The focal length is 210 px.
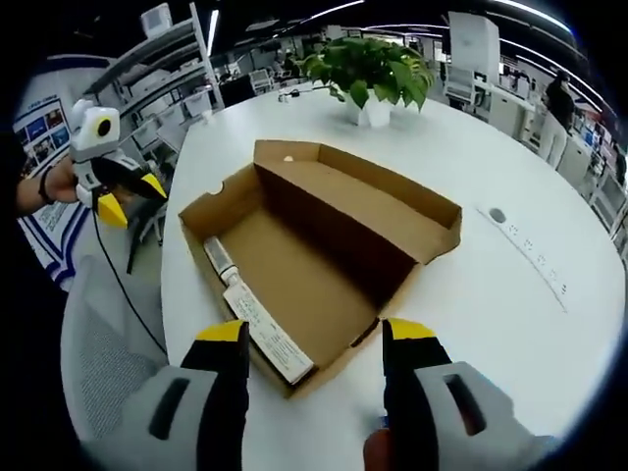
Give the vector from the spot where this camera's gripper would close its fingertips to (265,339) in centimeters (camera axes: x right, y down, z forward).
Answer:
(-5.5, 3.9, 3.5)

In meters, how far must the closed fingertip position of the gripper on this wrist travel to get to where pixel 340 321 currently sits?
0.106

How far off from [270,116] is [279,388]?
94.1 cm

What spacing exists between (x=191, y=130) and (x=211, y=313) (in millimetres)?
1316

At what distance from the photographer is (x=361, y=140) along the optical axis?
19.61 inches

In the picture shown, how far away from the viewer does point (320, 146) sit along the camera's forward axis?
40.0 centimetres

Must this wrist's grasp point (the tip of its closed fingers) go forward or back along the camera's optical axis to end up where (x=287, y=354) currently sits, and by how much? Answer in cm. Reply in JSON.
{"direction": "forward", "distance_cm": 2.3}

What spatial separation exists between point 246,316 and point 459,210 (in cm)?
29.7

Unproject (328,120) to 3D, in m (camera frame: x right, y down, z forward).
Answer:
(0.046, -0.387, 0.639)

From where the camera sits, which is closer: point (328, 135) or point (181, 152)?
point (328, 135)

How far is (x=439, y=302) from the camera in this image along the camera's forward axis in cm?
21.3

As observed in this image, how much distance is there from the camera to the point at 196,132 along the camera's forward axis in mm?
955

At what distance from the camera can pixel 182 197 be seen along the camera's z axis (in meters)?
0.479

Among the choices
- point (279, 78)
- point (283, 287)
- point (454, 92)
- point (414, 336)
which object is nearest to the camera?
point (414, 336)

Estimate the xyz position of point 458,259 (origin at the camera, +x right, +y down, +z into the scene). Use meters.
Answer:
(0.205, 0.039, 0.243)

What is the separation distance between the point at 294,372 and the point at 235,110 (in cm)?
141.0

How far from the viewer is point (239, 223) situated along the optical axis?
1.169ft

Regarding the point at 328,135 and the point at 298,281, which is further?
the point at 328,135

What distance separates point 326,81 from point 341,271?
0.503 meters

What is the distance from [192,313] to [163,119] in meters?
2.325

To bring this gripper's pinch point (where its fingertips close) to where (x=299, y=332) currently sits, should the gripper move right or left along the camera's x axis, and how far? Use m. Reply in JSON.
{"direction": "left", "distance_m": 0.029}

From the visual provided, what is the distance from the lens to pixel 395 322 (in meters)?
0.095

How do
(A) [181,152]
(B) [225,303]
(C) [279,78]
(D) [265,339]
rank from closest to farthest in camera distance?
(D) [265,339] < (B) [225,303] < (A) [181,152] < (C) [279,78]

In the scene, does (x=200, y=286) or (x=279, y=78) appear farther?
(x=279, y=78)

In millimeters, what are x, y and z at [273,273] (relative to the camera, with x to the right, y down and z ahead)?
(-57, 56, 279)

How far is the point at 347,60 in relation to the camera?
370 mm

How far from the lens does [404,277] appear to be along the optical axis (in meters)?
0.184
